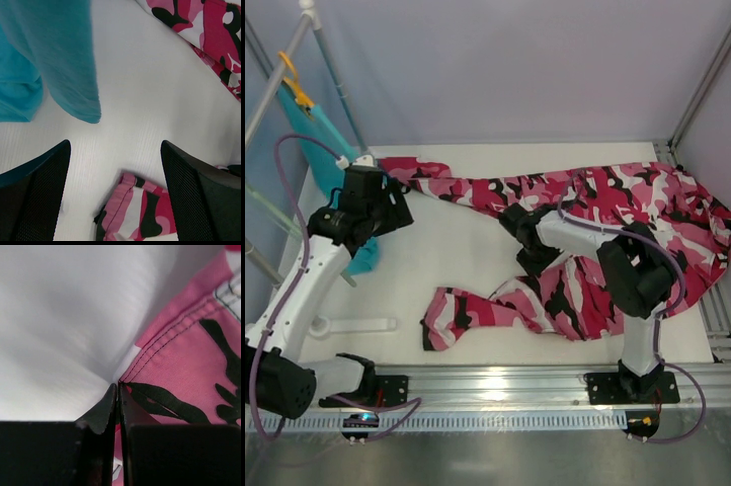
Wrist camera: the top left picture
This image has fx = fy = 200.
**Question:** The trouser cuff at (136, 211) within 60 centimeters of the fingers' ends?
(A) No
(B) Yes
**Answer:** B

